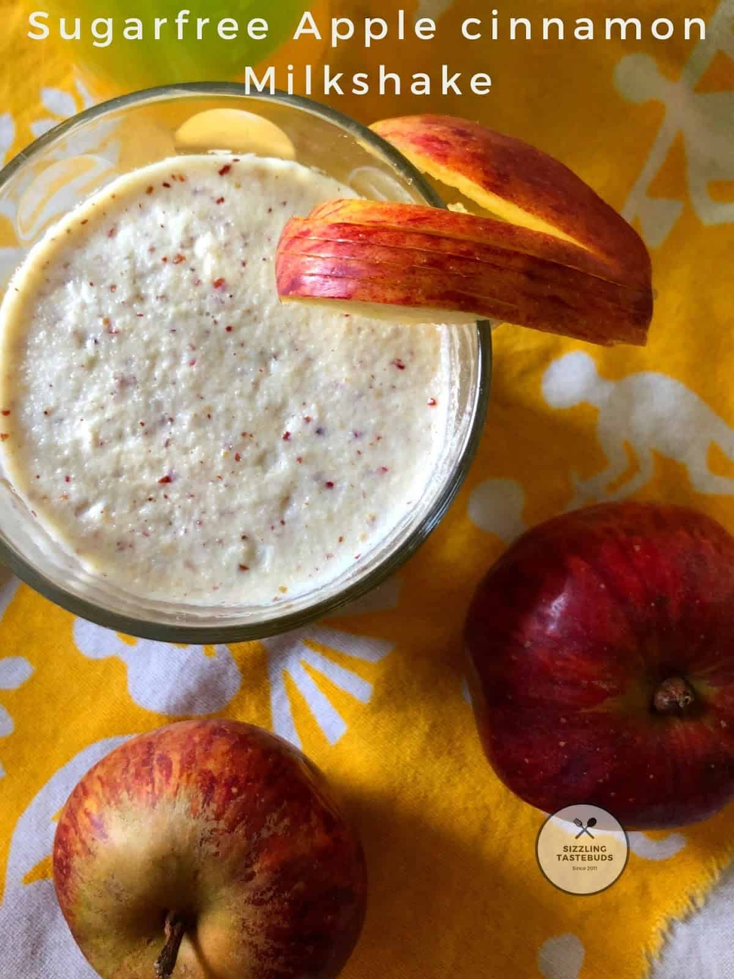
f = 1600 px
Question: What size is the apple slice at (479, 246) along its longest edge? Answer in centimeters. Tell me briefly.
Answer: Measured along its longest side, the apple slice at (479, 246) is about 6 centimeters.

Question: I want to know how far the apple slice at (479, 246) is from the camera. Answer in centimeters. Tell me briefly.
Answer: The apple slice at (479, 246) has a depth from the camera of 27 centimeters.

